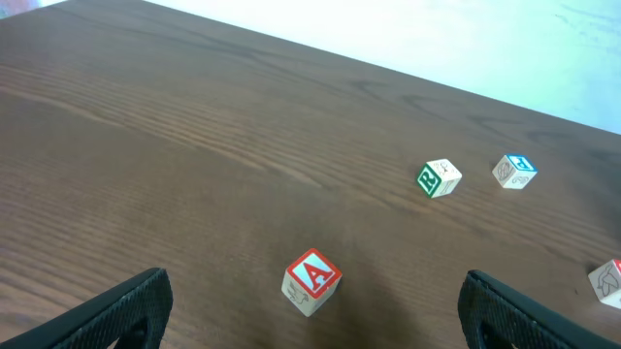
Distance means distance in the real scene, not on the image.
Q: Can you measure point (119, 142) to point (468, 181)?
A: 0.390 m.
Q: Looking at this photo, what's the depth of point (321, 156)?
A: 0.360 m.
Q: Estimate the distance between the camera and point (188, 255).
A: 0.244 m.
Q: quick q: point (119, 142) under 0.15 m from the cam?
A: No.
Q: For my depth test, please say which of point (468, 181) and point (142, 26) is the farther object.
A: Point (142, 26).
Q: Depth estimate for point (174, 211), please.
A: 0.270 m.
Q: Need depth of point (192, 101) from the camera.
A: 0.392 m.
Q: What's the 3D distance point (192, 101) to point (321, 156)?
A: 0.178 m.
